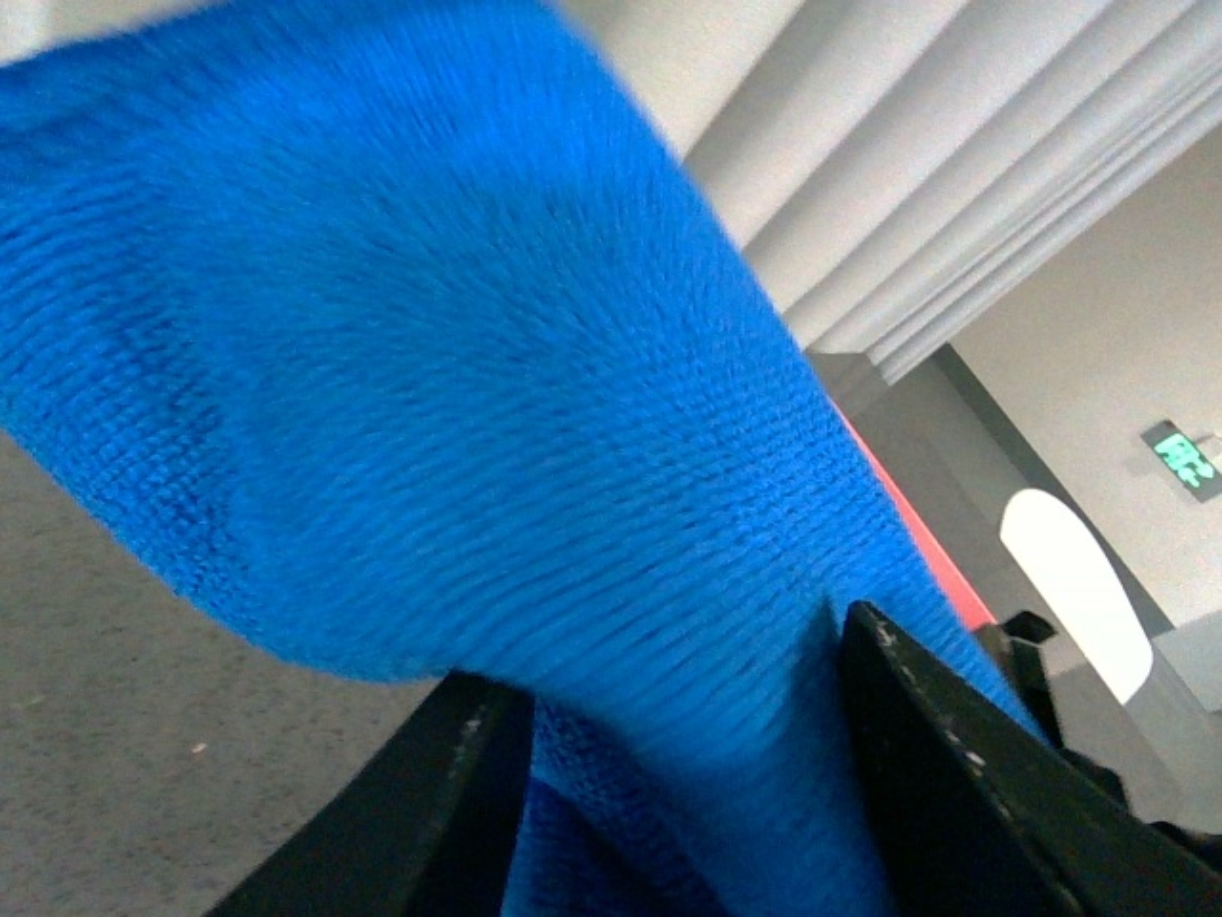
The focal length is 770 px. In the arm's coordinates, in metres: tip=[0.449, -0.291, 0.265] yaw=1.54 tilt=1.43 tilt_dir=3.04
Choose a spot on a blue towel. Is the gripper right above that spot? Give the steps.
Blue towel: pixel (384, 333)
Spot straight below the gripper: (676, 629)
Offset right in the image ~ -0.049 m
Offset up in the image ~ 0.011 m
Image right, in the arm's axes = (cos(yaw), sin(yaw)) = (cos(1.54), sin(1.54)) = (0.031, 1.000)
Image up, in the arm's axes = (-sin(yaw), cos(yaw)) = (-1.000, 0.031)
Move = offset right * image right + offset up * image up = -0.049 * (0.031, 1.000) + 0.011 * (-1.000, 0.031) = (-0.013, -0.049) m
New position = tip + move = (0.449, -0.291) + (-0.013, -0.049) = (0.436, -0.340) m
Length of the move = sqrt((-0.013)**2 + (-0.049)**2) = 0.051 m
Lined up (within 0.02 m)? 0.051 >= 0.02, so no
